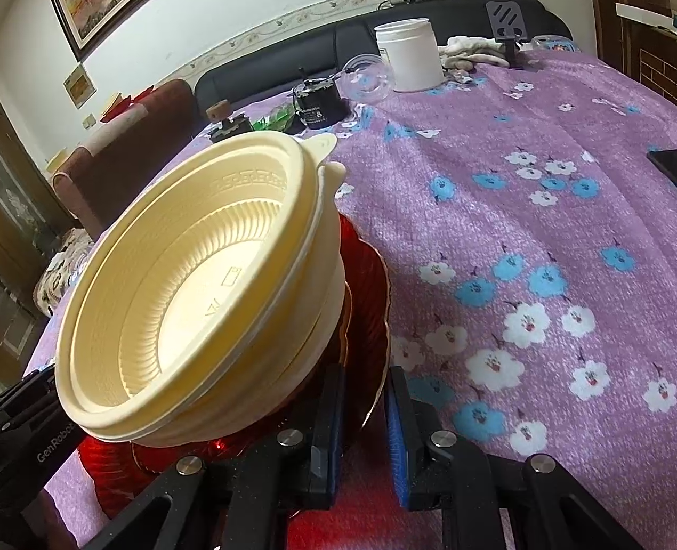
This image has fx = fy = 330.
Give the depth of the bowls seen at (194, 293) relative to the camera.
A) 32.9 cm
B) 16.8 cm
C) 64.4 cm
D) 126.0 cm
B) 16.8 cm
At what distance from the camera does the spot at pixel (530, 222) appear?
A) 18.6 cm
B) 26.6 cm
A) 18.6 cm
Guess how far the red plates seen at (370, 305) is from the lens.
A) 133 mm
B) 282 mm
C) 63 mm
A) 133 mm
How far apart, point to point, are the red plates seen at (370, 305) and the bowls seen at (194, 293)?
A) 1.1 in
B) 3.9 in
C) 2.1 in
B) 3.9 in
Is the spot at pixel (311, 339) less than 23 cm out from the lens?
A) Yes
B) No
A) Yes
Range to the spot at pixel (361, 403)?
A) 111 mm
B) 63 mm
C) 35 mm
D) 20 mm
A) 111 mm
